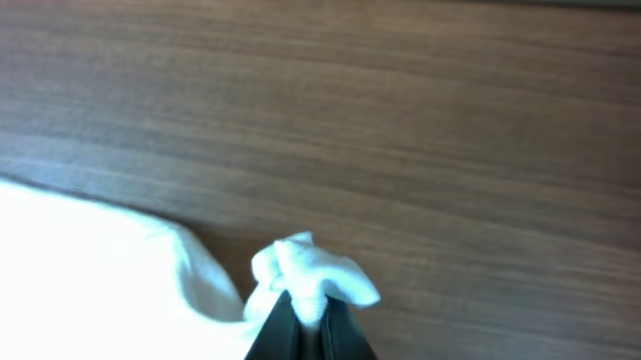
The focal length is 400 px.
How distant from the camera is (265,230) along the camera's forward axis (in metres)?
0.20

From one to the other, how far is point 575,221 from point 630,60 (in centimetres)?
9.6

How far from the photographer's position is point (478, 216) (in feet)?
0.66

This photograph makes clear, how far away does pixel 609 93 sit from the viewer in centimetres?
21.0

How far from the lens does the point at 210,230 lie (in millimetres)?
205

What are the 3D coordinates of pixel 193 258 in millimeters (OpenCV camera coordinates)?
(-63, 39, 197)

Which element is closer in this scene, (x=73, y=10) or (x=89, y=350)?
(x=89, y=350)

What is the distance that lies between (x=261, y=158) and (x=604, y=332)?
187mm

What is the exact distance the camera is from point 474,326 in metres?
0.19

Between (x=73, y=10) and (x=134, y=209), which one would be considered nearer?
(x=134, y=209)

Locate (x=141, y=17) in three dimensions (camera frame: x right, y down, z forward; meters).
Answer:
(-0.106, -0.096, 0.228)

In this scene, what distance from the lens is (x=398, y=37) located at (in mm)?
220

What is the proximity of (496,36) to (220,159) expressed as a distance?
0.17 metres

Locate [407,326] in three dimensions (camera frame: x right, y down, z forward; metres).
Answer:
(0.042, 0.071, 0.193)

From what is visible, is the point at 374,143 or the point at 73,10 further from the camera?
the point at 73,10

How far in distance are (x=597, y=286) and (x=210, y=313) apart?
188 mm

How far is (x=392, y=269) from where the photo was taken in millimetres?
198

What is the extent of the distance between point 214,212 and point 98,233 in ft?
0.20

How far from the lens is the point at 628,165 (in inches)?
7.99

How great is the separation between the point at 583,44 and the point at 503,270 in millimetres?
133

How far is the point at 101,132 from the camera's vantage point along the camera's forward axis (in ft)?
0.71
